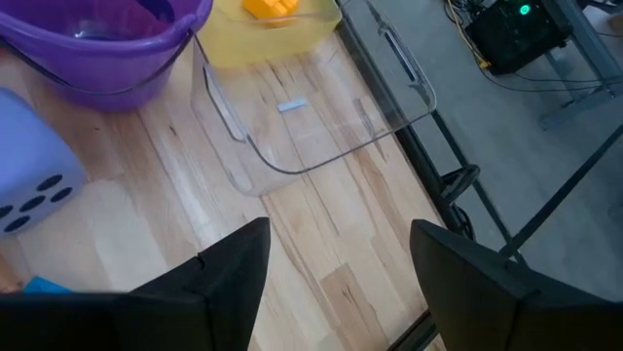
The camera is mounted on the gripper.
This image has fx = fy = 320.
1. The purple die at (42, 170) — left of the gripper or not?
yes
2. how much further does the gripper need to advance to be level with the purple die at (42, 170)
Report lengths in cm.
10.3 centimeters
